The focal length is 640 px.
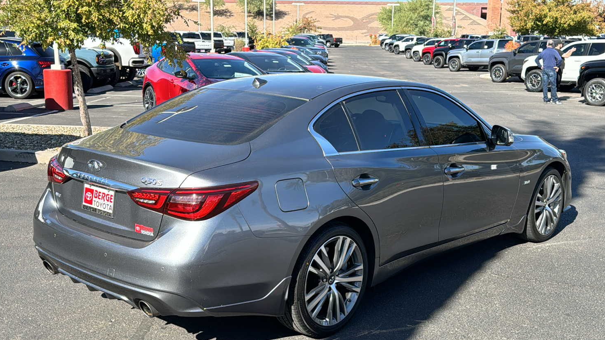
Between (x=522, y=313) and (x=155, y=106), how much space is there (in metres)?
3.02

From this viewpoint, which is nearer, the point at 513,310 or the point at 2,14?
the point at 513,310

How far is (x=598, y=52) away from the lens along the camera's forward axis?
68.8 ft

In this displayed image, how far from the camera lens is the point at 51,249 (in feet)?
12.5

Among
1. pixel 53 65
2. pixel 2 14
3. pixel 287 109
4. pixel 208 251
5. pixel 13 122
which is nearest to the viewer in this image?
pixel 208 251

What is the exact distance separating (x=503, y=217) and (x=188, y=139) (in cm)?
286

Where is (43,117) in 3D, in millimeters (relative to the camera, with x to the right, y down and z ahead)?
(-5665, -1153, 13908)

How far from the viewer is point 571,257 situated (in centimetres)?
557

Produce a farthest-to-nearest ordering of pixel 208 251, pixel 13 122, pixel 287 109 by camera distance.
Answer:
pixel 13 122
pixel 287 109
pixel 208 251

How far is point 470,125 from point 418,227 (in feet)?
3.83

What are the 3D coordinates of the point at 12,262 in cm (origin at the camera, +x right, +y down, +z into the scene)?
(-233, 74, 510)

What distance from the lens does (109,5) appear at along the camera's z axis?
922 centimetres

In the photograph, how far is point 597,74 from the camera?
17864mm

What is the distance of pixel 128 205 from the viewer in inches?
136

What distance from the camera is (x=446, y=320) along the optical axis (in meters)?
4.21

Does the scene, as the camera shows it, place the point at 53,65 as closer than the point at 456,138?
No

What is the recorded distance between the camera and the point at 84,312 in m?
4.22

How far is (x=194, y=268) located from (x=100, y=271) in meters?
0.61

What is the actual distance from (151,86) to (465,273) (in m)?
9.75

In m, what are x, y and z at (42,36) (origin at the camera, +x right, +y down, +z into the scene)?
(-3.77, -1.94, 9.23)

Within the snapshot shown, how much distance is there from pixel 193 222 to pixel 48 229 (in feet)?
3.67

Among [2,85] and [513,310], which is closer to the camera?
[513,310]

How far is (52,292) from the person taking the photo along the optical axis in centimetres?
455
